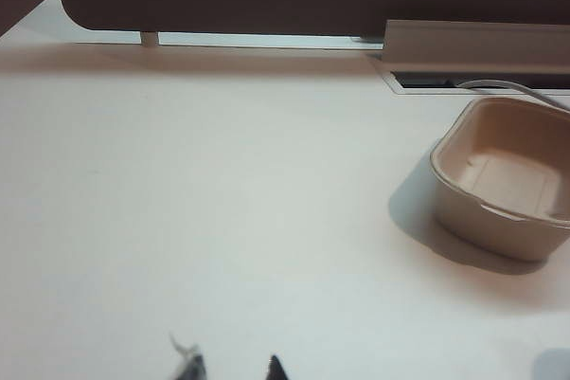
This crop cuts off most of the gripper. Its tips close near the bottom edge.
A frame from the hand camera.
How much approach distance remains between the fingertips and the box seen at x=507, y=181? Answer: 271 mm
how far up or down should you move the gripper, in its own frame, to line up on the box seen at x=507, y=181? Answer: down: 88 mm
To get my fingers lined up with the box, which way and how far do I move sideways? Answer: right: 206 mm
